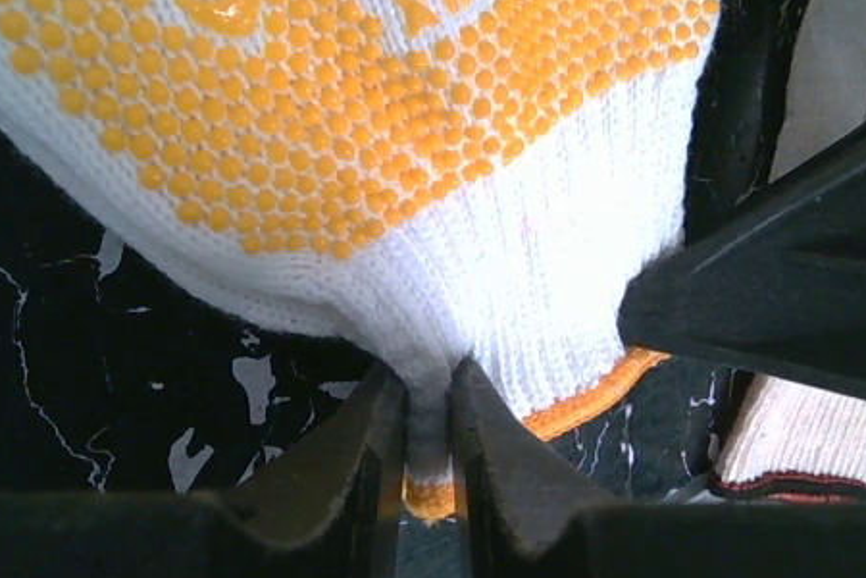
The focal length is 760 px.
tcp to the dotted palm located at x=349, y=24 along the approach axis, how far 1.9cm
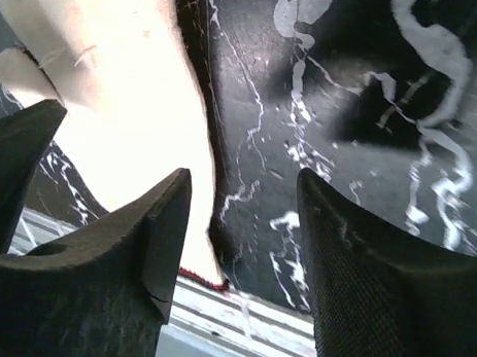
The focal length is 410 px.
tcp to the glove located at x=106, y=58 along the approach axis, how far 5.8cm
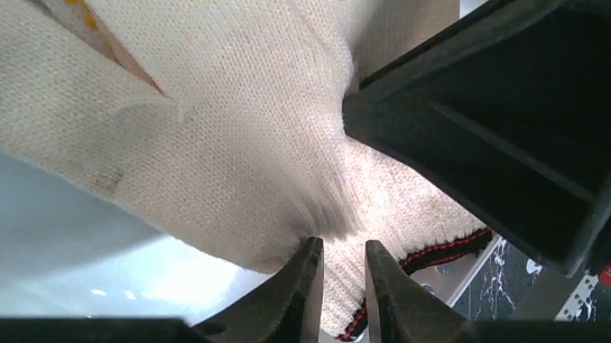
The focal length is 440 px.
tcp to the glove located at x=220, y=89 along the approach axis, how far 1.3cm
